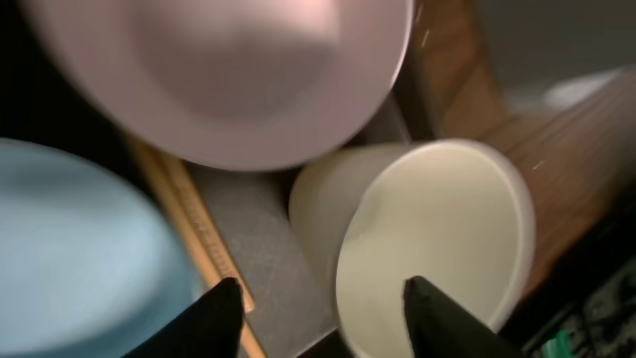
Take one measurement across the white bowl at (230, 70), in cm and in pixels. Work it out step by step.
Real size ≈ 10.2 cm
Edge pixels: (77, 85), (392, 85)
Size in pixels = 392 − 77 = 315 px
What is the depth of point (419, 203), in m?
0.147
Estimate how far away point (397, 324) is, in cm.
12.3
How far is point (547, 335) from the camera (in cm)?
24.8
